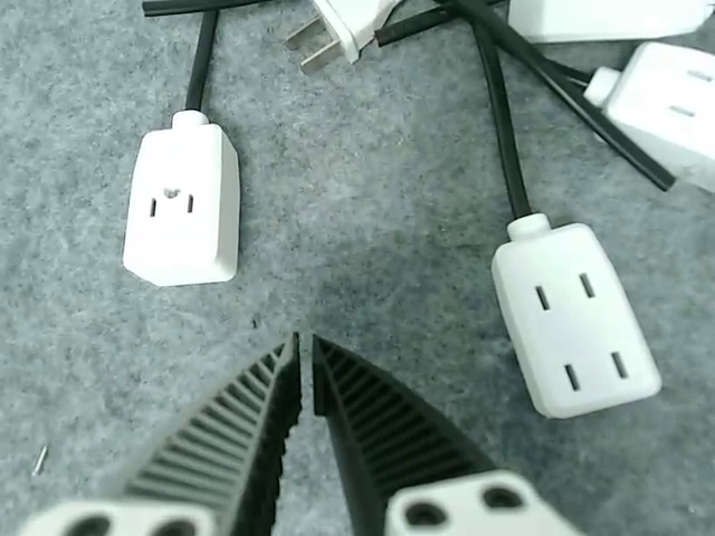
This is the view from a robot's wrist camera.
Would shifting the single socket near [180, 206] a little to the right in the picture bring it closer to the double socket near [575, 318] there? yes
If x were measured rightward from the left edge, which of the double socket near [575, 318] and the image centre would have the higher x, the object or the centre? the object
